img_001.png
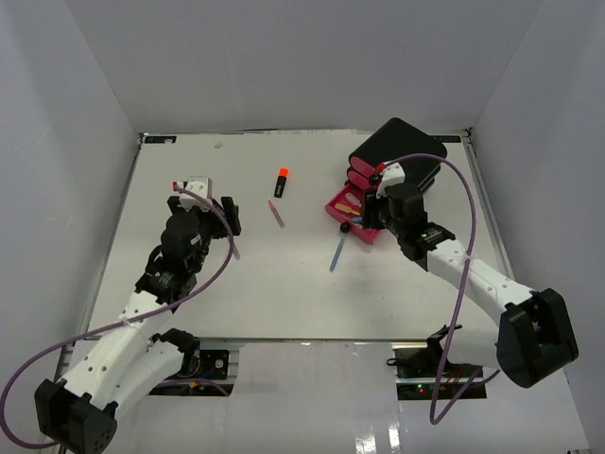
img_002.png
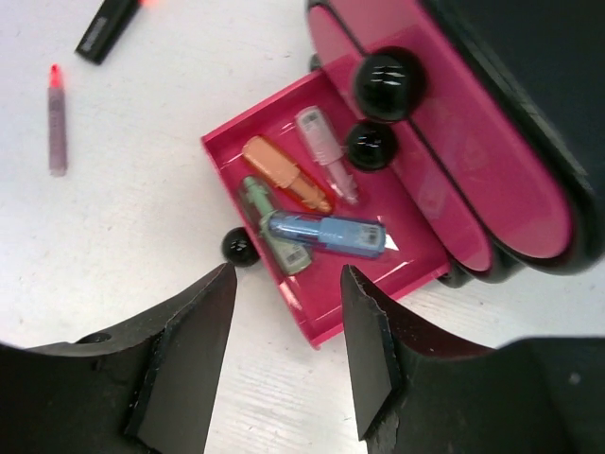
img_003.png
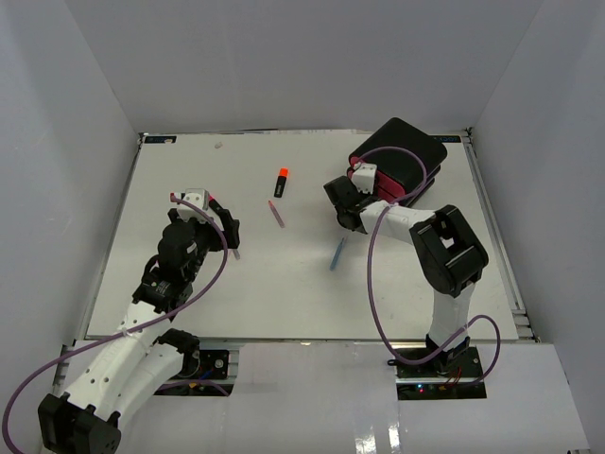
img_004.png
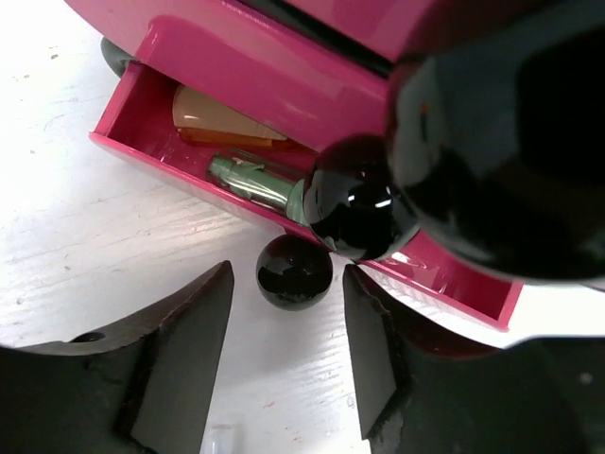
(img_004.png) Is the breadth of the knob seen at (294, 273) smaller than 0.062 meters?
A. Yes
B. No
A.

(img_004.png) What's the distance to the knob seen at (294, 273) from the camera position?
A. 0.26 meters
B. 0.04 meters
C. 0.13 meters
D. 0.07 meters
C.

